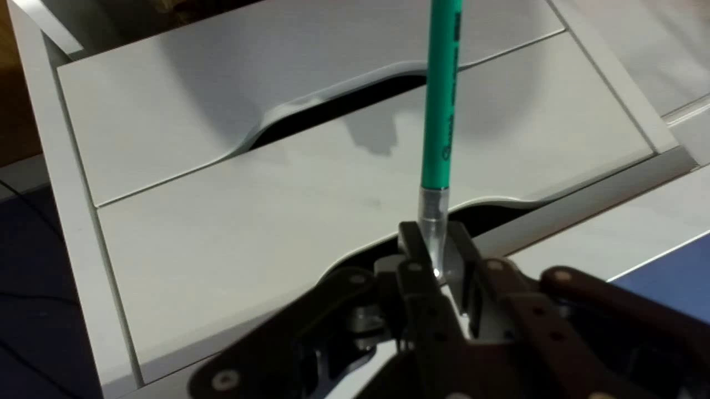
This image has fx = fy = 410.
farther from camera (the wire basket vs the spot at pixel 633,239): not found
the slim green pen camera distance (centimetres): 14.8
